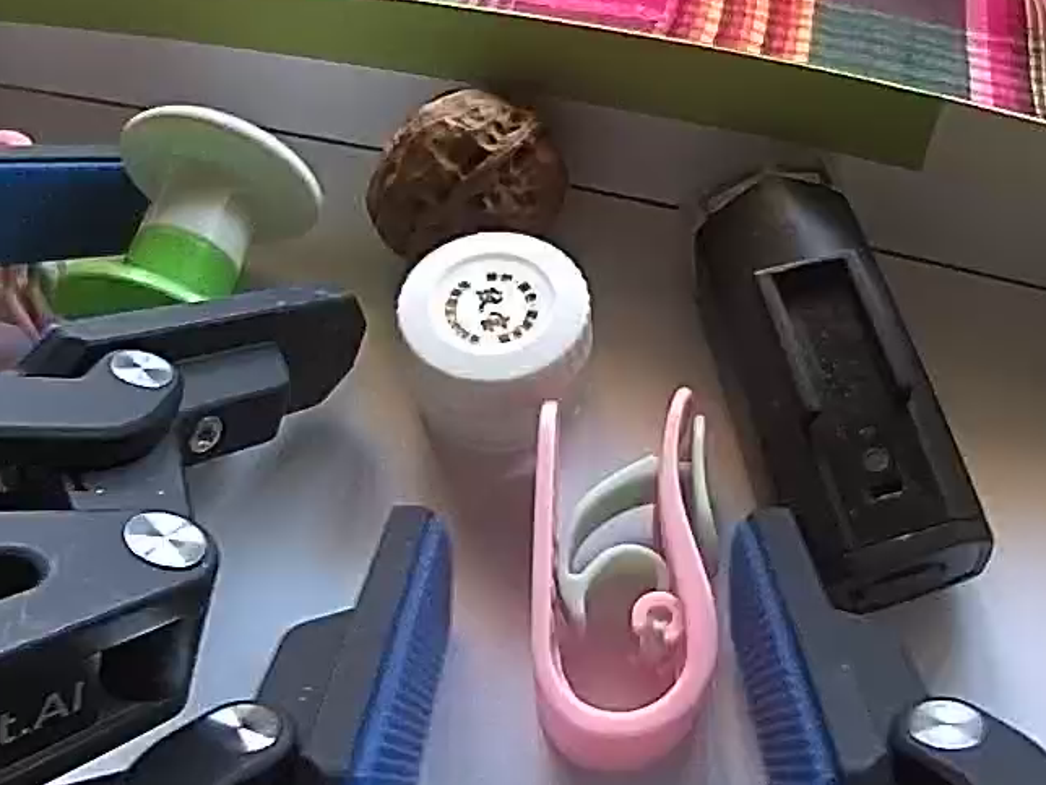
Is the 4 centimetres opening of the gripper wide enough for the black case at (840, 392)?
yes
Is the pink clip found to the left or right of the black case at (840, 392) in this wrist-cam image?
left
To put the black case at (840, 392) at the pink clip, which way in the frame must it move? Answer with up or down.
down
